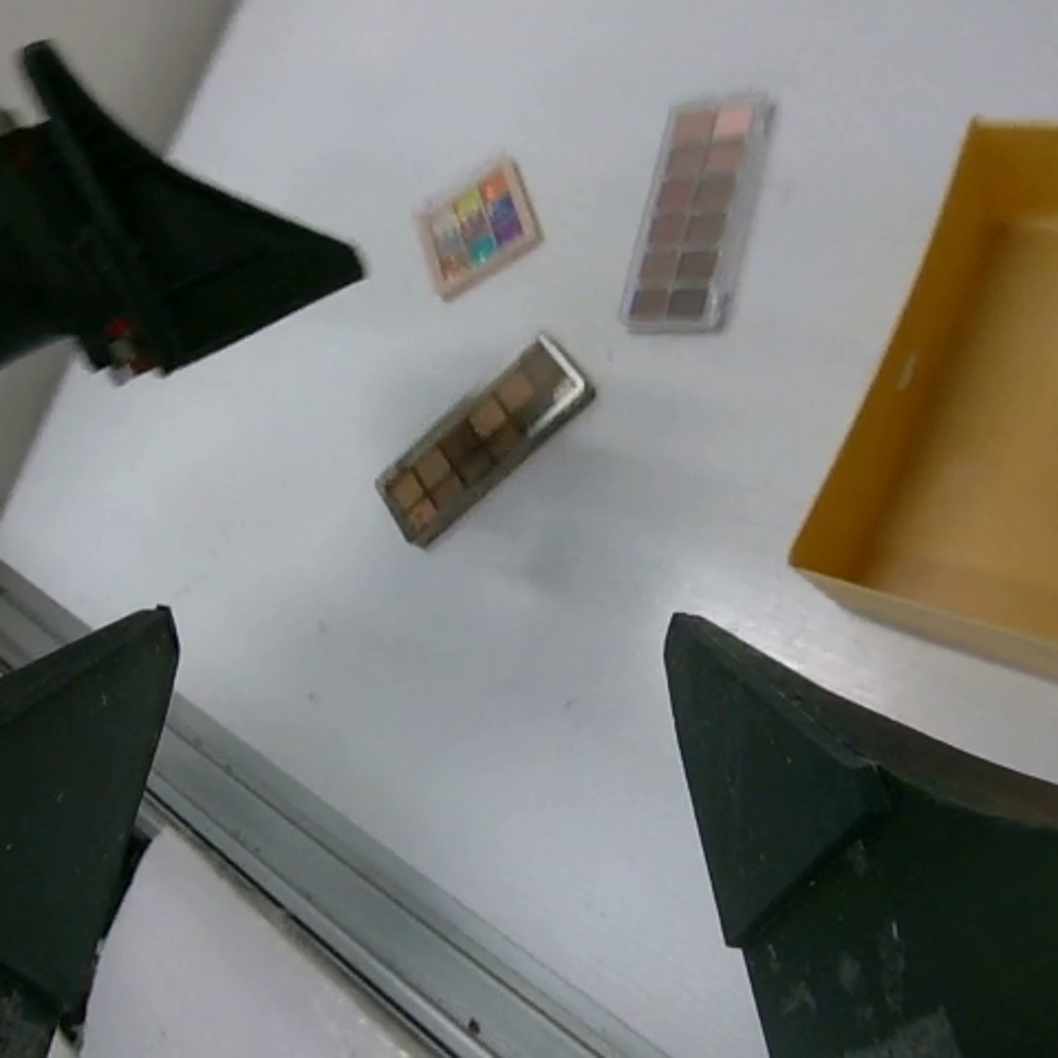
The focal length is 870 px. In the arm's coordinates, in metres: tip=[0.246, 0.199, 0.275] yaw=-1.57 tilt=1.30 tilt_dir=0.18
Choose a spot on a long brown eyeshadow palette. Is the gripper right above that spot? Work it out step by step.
Long brown eyeshadow palette: pixel (497, 428)
Going straight down, the gripper lands at: (794, 764)
Error right in the picture ≈ -0.126 m
Error up in the picture ≈ 0.181 m
Picture right, in the arm's axes = (cos(yaw), sin(yaw)) = (cos(-1.57), sin(-1.57)) = (0.001, -1.000)
Picture up, in the arm's axes = (-sin(yaw), cos(yaw)) = (1.000, 0.001)
Move = error right * picture right + error up * picture up = -0.126 * (0.001, -1.000) + 0.181 * (1.000, 0.001) = (0.181, 0.126) m
Goal = tip + move = (0.246, 0.199) + (0.181, 0.126) = (0.427, 0.325) m
Distance to move = sqrt(0.181^2 + 0.126^2) = 0.221 m
Lined up (within 0.02 m)? 0.221 >= 0.02, so no
